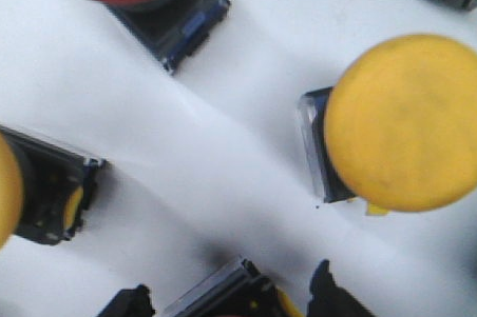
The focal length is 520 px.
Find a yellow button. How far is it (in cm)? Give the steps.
Location: (415, 113)
Endpoints: (415, 35), (415, 211)
Size in pixels = 211 - 35 = 176 px
True size ≈ 3.8 cm
Distance from the camera = focal length × true size / size in pixels = 520 × 3.8 / 176 = 11.2 cm
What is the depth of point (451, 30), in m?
0.182
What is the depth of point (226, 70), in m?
0.185
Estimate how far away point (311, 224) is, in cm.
18.8
